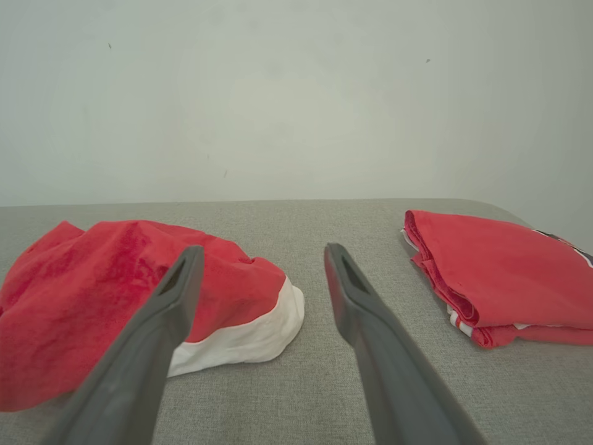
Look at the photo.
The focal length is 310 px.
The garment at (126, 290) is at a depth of 17.5 centimeters.
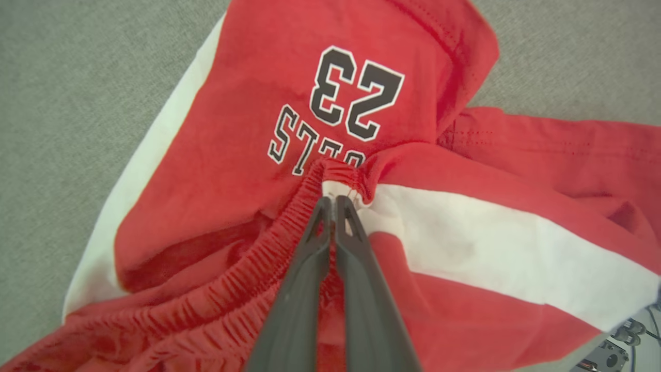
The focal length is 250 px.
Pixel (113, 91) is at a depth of 11.3 centimeters.
